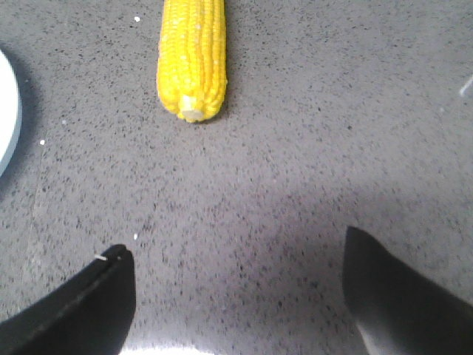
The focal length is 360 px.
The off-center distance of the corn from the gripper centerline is 3.4 centimeters left.
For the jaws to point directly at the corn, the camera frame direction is up.
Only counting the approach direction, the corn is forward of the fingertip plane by 15.7 centimeters.
